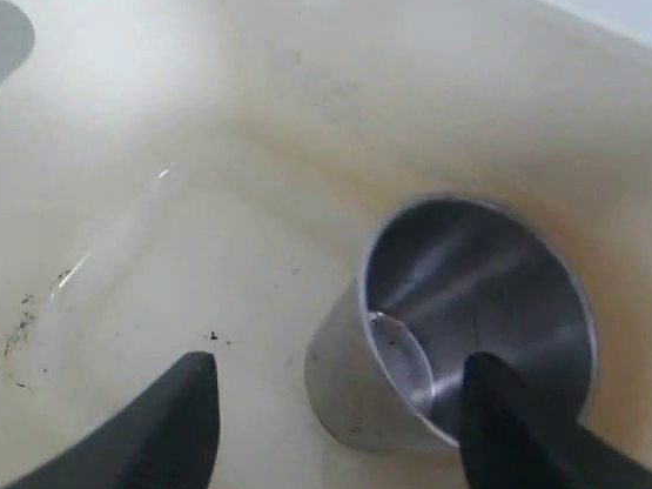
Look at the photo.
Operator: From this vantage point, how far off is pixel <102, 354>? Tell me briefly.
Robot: Pixel <102, 354> is at a depth of 259 millimeters.
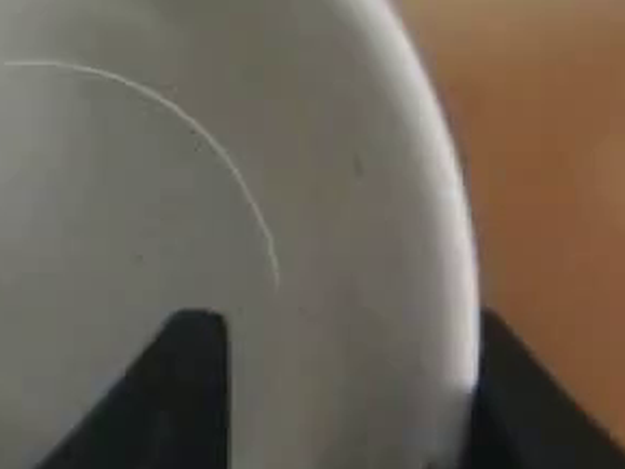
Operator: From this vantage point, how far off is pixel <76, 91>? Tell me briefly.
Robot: Pixel <76, 91> is at a depth of 129 millimeters.
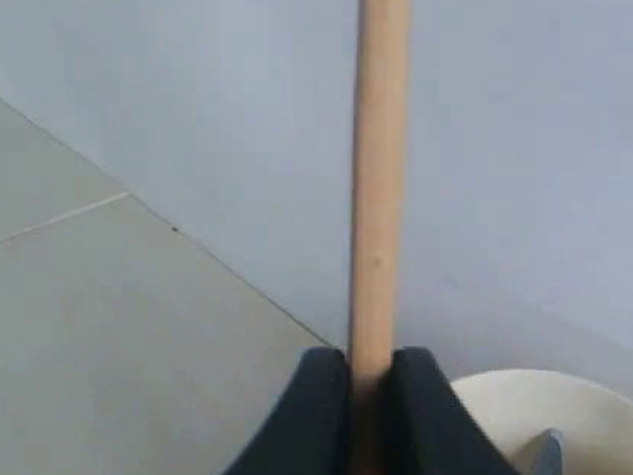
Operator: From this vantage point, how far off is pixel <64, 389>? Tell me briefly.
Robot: Pixel <64, 389> is at a depth of 572 millimeters.
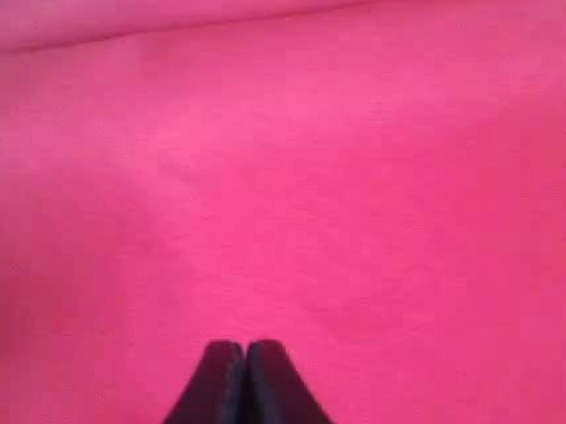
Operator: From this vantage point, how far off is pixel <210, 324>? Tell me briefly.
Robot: Pixel <210, 324> is at a depth of 178 millimeters.
